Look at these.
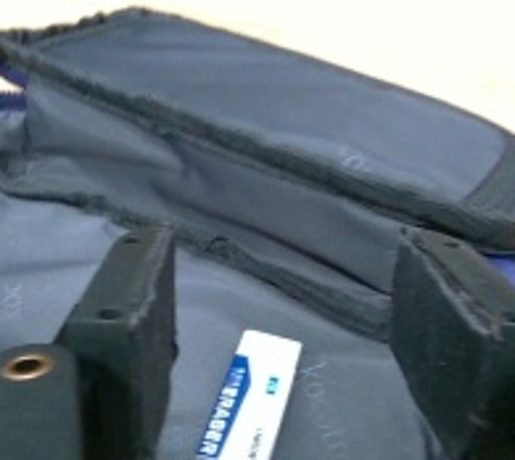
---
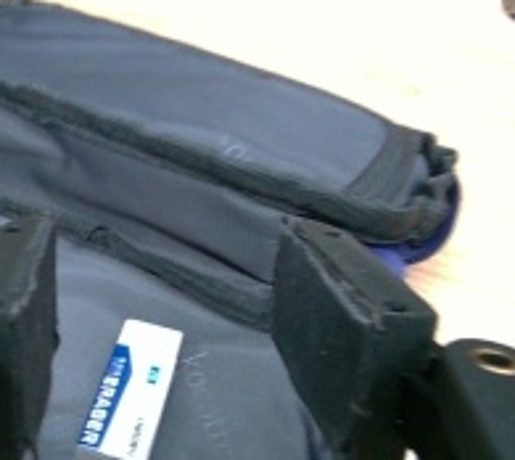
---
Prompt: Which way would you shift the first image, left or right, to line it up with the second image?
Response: Left.

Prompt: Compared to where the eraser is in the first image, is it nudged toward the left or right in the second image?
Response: Left.

